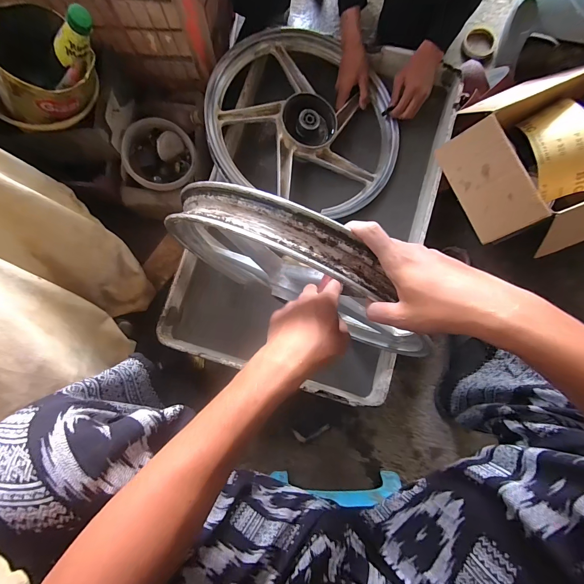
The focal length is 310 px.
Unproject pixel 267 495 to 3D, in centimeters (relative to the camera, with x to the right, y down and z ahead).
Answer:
(-3.6, 29.9, 45.2)

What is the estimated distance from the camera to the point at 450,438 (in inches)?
26.17

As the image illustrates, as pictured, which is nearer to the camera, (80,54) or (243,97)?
(80,54)

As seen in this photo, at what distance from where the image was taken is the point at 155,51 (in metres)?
0.678

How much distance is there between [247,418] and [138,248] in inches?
24.43

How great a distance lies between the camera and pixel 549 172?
2.024ft

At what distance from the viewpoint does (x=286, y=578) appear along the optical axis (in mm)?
391

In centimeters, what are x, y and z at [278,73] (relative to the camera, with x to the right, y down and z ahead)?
(-3.5, -56.3, 79.0)

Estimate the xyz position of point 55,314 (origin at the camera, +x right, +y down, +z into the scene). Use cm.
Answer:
(-37.7, 3.6, 48.9)

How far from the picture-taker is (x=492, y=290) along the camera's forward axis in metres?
0.230

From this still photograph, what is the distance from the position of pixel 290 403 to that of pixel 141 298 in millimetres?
418

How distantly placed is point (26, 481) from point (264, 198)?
306mm

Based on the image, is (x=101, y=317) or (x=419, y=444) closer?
(x=101, y=317)

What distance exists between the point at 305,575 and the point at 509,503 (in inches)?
10.25

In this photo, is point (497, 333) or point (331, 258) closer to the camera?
point (497, 333)

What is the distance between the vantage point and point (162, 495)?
229 millimetres

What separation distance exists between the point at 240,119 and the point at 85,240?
1.344 feet

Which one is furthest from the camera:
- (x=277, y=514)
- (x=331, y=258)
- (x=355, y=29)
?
(x=355, y=29)

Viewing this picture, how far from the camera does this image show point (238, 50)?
68.4 cm

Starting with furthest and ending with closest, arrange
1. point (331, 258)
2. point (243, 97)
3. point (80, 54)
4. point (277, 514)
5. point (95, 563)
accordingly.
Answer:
point (243, 97), point (80, 54), point (277, 514), point (331, 258), point (95, 563)

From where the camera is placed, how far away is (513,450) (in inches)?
13.99

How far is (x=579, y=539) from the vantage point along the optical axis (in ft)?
0.849

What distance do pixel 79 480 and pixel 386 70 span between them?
0.921 meters
